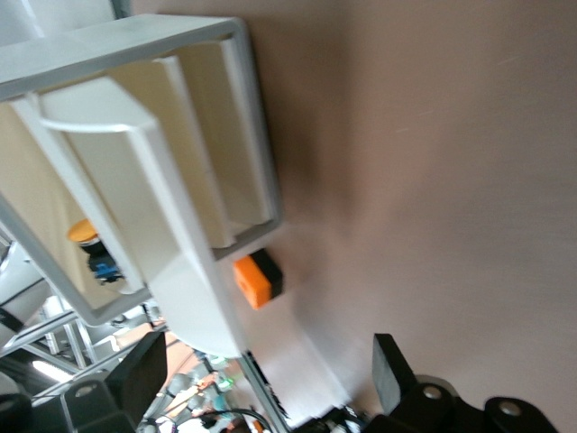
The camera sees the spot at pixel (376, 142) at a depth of 28.5 cm.
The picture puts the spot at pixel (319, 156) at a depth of 36.6 cm.
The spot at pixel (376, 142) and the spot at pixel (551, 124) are 12.8 cm apart.
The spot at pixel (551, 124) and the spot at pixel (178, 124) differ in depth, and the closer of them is the spot at pixel (551, 124).
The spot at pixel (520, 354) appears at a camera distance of 25.2 cm.
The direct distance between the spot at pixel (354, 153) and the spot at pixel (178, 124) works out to 19.9 cm.
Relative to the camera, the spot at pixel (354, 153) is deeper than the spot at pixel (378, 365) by 17.4 cm.
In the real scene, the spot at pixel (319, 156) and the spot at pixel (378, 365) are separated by 25.8 cm, point to point.
